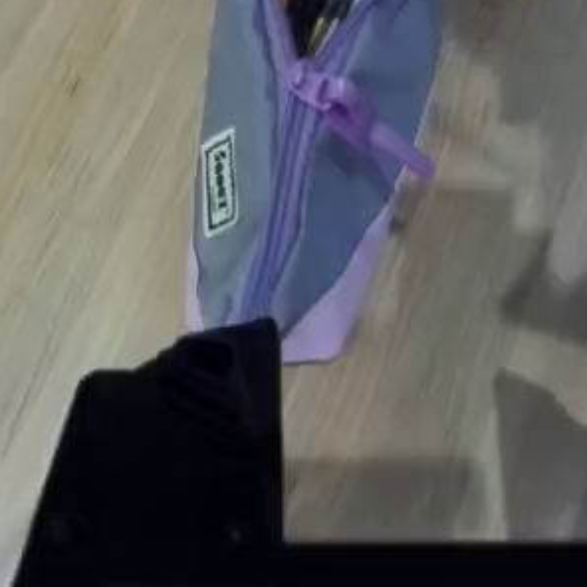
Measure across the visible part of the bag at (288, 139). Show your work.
Actual size ≈ 8.7 cm
Opposite edges: (198, 135), (416, 146)
Size in the image = √((416 - 198)² + (146 - 135)²) = 218 px
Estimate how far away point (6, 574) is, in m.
0.293
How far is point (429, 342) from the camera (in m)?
0.317
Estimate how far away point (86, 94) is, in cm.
35.5
